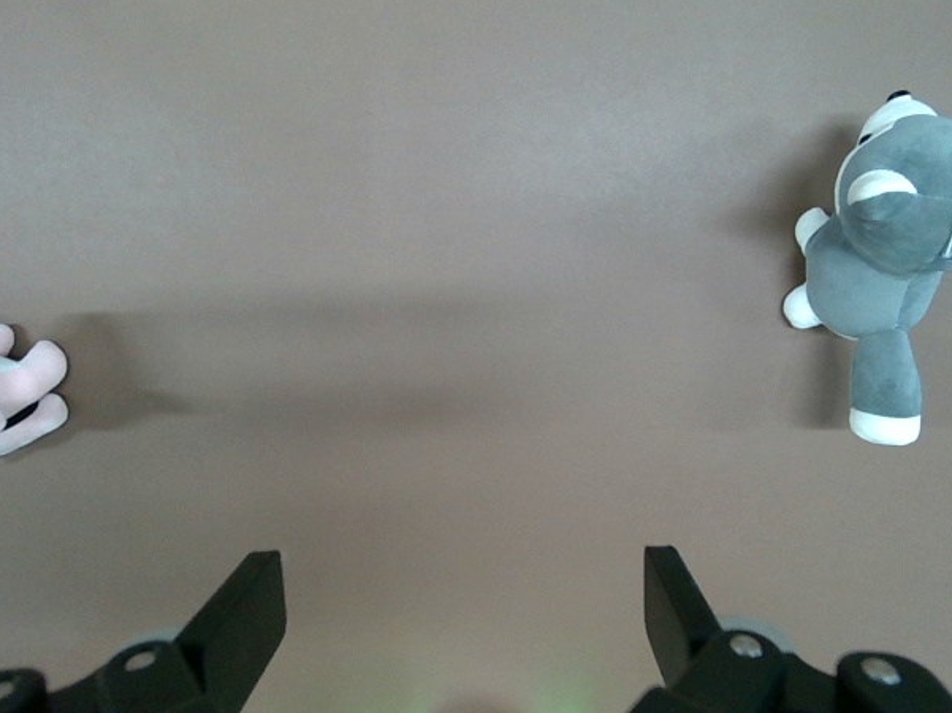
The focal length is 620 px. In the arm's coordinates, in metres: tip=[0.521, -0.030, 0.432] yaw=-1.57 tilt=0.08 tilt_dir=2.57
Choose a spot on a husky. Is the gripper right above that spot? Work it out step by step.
Husky: pixel (898, 244)
Spot straight below the gripper: (509, 314)
Gap right in the image ≈ 0.288 m
Gap up in the image ≈ 0.071 m
Image right, in the arm's axes = (cos(yaw), sin(yaw)) = (cos(-1.57), sin(-1.57)) = (0.001, -1.000)
Image up, in the arm's axes = (-sin(yaw), cos(yaw)) = (1.000, 0.001)
Move = gap right × image right + gap up × image up = 0.288 × (0.001, -1.000) + 0.071 × (1.000, 0.001) = (0.071, -0.288) m
Goal = tip + move = (0.521, -0.030) + (0.071, -0.288) = (0.592, -0.318) m
Distance to move = √(0.071² + (-0.288)²) = 0.297 m
Lined up (within 0.02 m)? 0.297 ≥ 0.02, so no
